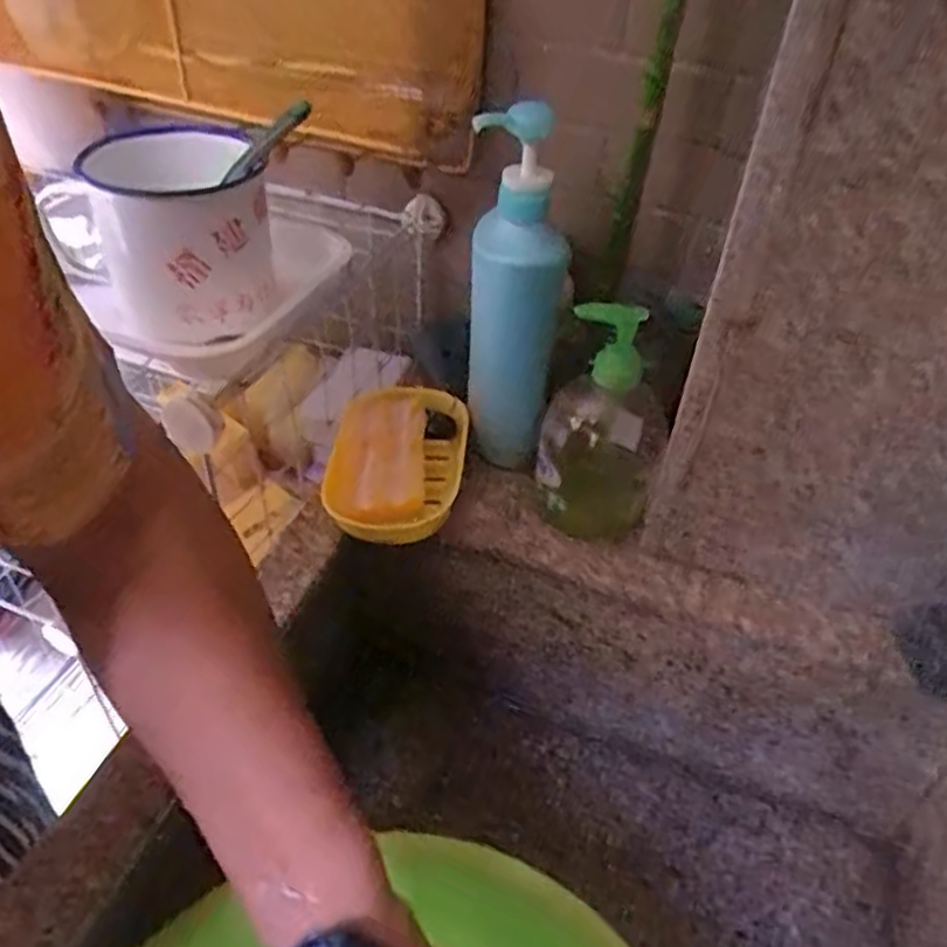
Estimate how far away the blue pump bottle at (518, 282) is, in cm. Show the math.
Edge pixels: (523, 99), (516, 468)
Physical size ≈ 25.4 cm
Size in pixels = √((523 - 516)² + (468 - 99)²) = 369 px
Focal length ≈ 770 px
Distance from the camera = focal length × physical size / size in pixels = 770 × 25.4 / 369 = 53.0 cm
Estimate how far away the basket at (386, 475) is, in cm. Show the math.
Edge pixels: (394, 386), (394, 545)
Physical size ≈ 11.6 cm
Size in pixels = 545 - 386 = 159 px
Distance from the camera = focal length × physical size / size in pixels = 770 × 11.6 / 159 = 56.2 cm
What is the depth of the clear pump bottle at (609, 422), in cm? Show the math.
Edge pixels: (638, 306), (576, 537)
Physical size ≈ 16.1 cm
Size in pixels = √((638 - 576)² + (537 - 306)²) = 239 px
Distance from the camera = focal length × physical size / size in pixels = 770 × 16.1 / 239 = 51.9 cm
